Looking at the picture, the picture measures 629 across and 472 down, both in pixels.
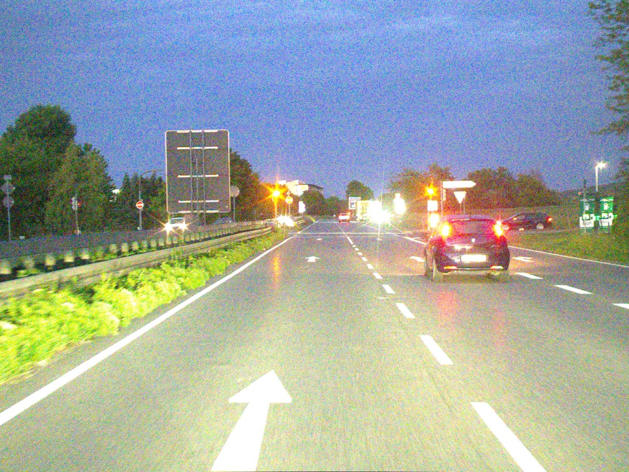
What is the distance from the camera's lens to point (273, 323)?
61.9 ft

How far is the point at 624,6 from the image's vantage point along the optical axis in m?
50.0

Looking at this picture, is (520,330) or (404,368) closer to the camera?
(404,368)

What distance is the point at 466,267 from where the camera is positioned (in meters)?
28.4

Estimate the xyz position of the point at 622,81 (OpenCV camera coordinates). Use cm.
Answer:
(1117, -559, 4885)

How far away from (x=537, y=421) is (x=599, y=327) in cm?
856

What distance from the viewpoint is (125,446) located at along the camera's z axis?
29.3 feet

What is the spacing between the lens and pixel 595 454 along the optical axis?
340 inches

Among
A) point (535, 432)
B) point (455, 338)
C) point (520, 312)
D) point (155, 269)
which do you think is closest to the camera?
point (535, 432)

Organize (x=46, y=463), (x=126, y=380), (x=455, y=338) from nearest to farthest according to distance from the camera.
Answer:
(x=46, y=463) → (x=126, y=380) → (x=455, y=338)

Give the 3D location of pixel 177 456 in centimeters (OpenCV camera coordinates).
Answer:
(-87, 139, 860)

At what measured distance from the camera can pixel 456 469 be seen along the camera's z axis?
26.9 feet

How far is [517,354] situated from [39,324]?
17.1 feet

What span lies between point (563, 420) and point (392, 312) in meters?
10.9

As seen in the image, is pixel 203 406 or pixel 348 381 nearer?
pixel 203 406

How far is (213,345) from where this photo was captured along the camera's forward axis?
15646 mm

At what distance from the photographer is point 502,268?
93.7 feet

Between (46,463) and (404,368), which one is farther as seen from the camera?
(404,368)

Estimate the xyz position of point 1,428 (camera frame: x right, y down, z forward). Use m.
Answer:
(-2.25, 1.37, 9.70)

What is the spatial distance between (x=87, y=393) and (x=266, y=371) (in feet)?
7.41

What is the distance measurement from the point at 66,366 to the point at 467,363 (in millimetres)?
4109

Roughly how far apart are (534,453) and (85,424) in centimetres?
331

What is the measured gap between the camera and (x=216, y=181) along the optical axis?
177 feet
